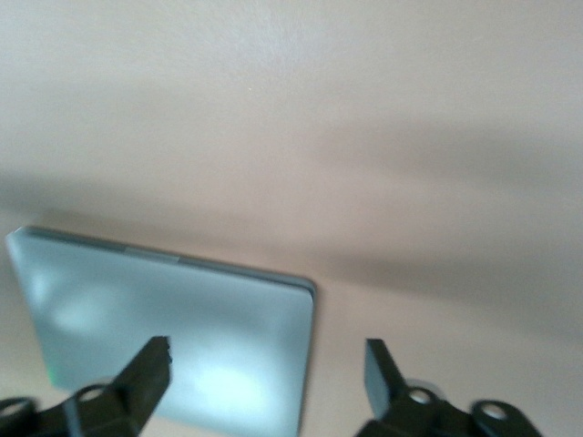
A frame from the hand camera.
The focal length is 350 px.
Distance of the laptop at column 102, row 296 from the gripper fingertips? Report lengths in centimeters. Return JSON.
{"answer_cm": 26.0}
